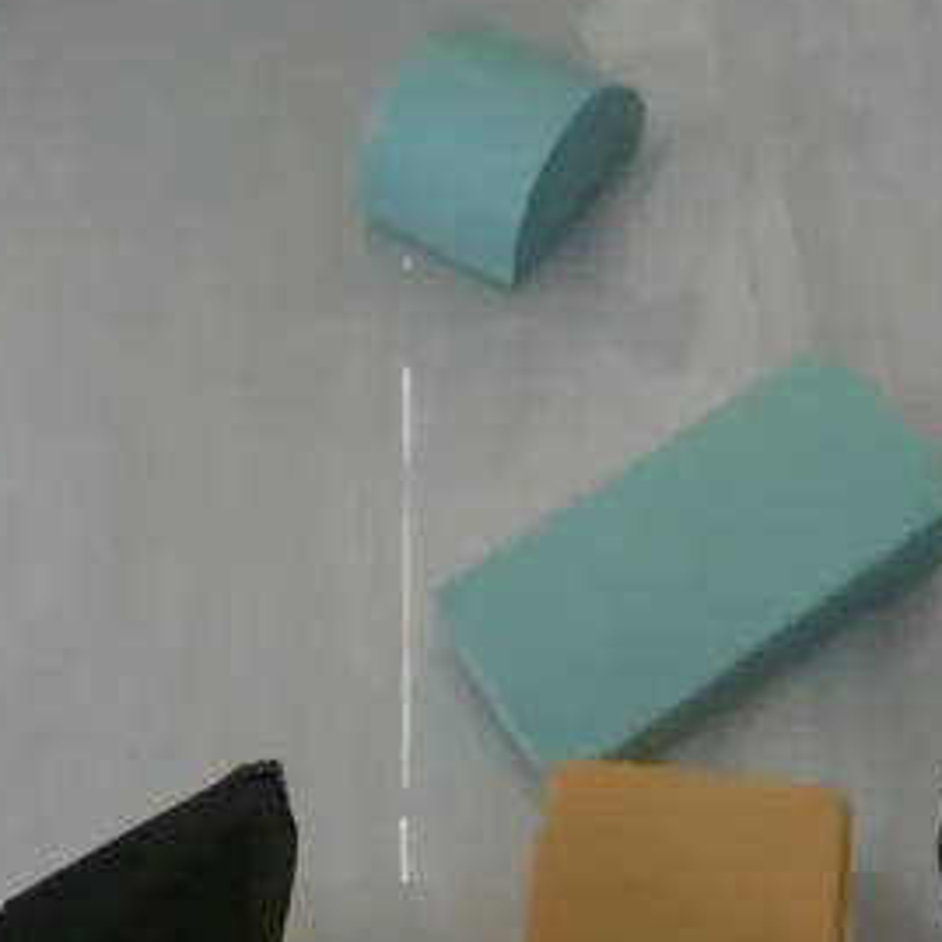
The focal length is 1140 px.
**Tell which is farther away: the teal bar or the orange cube.**
teal bar

**What's the minimum gripper opening that fits around the teal half-round block, in cm? Leave out the unit.**
3.4

**Depth reading at the teal half-round block, in cm? Leave out the unit.**
15.6

**What's the spatial distance between the teal half-round block seen at x=495, y=152 and the teal bar seen at x=705, y=555, in cm? Leave out the unit.**
6.5

